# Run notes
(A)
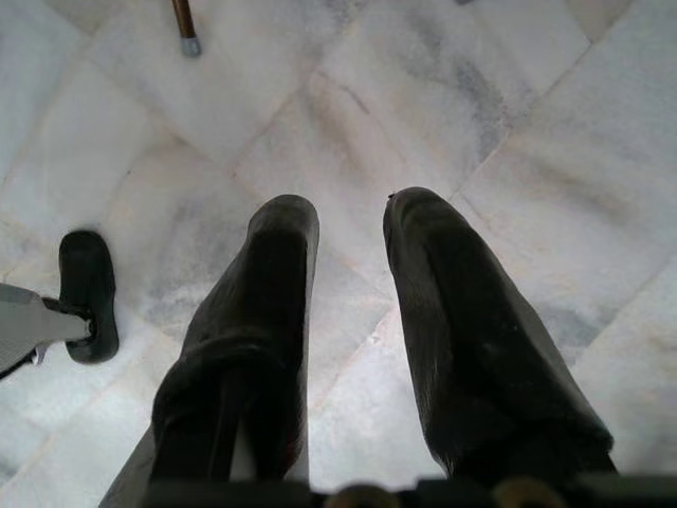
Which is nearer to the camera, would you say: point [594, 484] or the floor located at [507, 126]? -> That's point [594, 484].
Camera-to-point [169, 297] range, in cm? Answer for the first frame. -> I'd say 64cm.
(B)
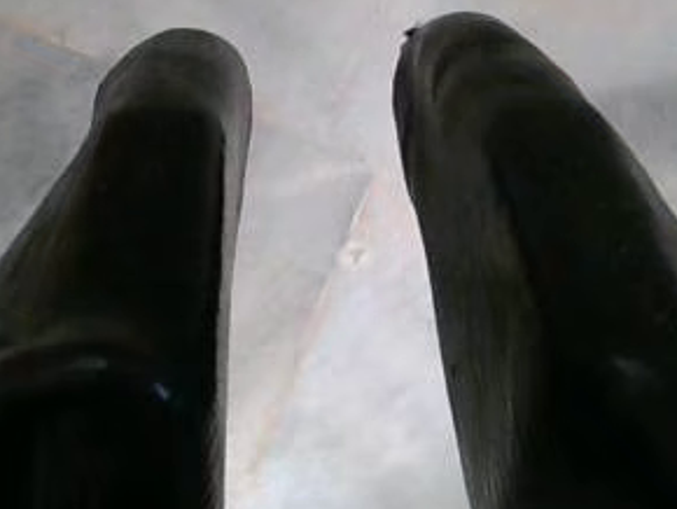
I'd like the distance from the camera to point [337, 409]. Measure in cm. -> The depth is 69cm.
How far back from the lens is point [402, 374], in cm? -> I'd estimate 69cm.
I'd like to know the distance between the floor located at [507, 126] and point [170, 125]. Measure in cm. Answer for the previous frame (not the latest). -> It's about 51cm.
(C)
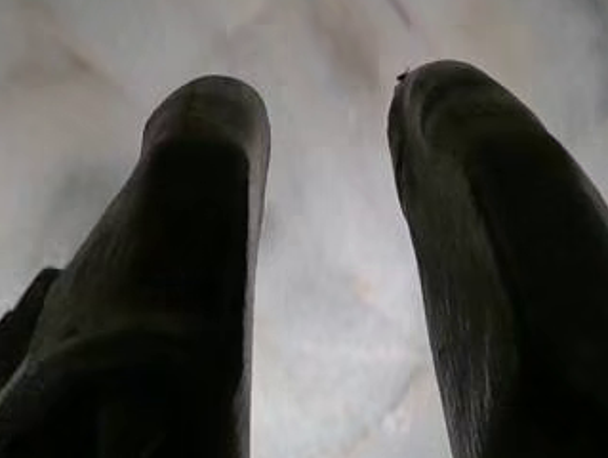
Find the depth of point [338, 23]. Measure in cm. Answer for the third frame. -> About 64cm from the camera.
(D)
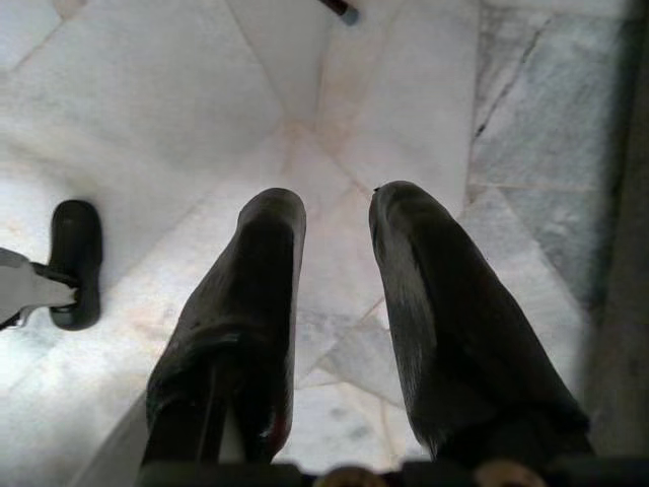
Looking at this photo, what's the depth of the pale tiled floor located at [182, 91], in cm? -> About 64cm from the camera.
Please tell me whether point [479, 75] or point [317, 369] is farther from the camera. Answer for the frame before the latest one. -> Point [317, 369] is further.
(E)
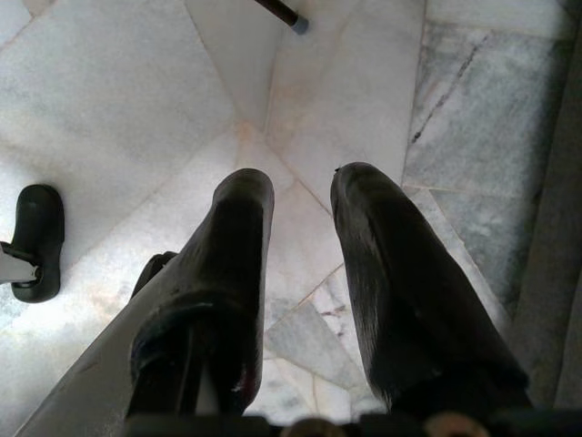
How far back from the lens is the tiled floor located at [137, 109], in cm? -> The depth is 62cm.
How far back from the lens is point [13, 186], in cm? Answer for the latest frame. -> Point [13, 186] sits about 62cm away.
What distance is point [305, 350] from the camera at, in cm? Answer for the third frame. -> Maybe 68cm.
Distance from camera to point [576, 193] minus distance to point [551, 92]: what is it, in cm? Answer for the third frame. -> My estimate is -59cm.
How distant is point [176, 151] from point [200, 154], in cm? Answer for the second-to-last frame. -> It comes to 4cm.
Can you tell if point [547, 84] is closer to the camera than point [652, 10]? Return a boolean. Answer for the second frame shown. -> true
